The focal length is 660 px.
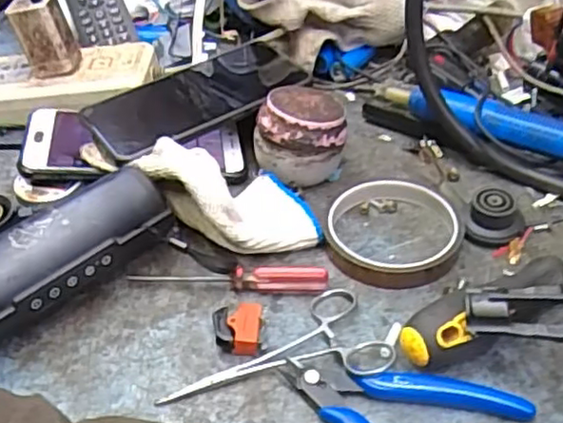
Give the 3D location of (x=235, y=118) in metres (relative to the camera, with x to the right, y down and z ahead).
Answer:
(-0.033, -0.066, 0.469)

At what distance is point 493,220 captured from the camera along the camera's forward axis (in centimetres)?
41.9

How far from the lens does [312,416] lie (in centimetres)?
33.8

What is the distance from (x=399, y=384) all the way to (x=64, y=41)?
1.201 feet

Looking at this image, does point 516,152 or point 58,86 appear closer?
point 516,152

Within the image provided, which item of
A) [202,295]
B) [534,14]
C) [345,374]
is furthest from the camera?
[534,14]

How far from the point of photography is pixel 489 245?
1.375 ft

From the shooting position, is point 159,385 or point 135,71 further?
point 135,71

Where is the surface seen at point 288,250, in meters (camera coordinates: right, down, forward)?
(0.005, 0.025, 0.423)

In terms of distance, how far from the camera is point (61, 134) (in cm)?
48.3

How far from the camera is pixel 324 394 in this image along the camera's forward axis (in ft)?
1.119

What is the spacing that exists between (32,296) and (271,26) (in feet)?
1.027

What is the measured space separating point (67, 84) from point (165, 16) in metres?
0.151

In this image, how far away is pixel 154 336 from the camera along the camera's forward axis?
15.01 inches

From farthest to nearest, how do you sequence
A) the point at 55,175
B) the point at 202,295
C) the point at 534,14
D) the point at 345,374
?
the point at 534,14 > the point at 55,175 > the point at 202,295 > the point at 345,374

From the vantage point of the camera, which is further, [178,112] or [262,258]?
[178,112]

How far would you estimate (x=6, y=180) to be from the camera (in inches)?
19.89

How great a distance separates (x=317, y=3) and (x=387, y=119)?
0.382ft

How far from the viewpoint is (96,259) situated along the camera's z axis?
383mm

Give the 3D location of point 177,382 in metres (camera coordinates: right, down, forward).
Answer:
(-0.056, 0.092, 0.357)

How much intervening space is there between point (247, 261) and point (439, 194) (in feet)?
0.451

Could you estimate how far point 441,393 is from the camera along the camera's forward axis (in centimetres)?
33.5

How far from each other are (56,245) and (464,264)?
247 millimetres
